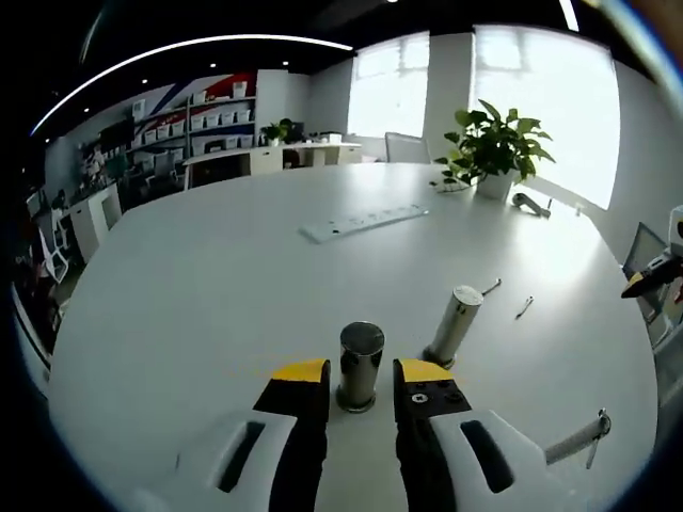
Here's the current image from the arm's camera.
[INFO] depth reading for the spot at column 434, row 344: 0.147 metres
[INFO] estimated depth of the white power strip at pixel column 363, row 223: 0.369 metres
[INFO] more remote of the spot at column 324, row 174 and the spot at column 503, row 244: The spot at column 324, row 174
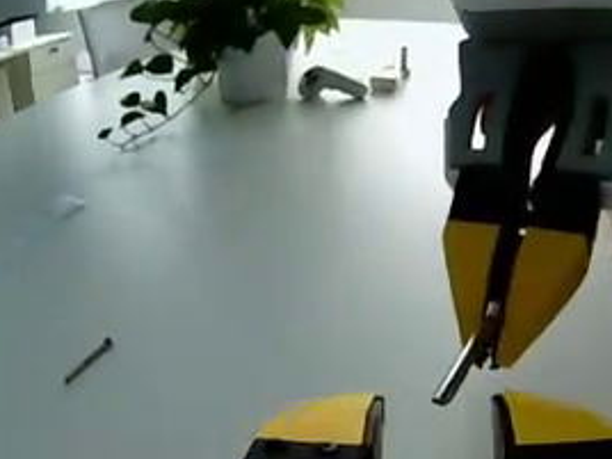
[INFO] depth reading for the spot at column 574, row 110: 0.148 metres
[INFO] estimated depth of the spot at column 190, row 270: 0.417 metres
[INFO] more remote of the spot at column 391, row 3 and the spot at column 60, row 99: The spot at column 391, row 3
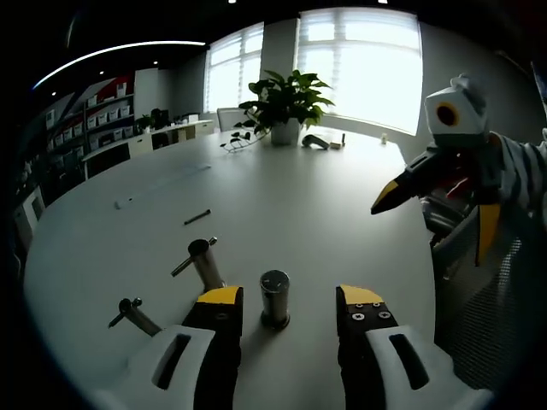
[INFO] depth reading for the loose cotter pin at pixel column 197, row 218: 0.274 metres
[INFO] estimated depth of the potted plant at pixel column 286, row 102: 0.661 metres
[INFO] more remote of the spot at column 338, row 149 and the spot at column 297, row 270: The spot at column 338, row 149
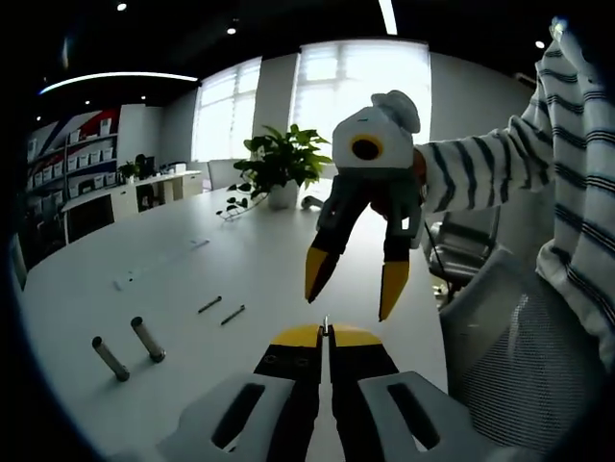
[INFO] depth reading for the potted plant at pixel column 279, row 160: 0.750 metres
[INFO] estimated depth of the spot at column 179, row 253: 0.419 metres
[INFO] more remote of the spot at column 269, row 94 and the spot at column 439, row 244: The spot at column 269, row 94
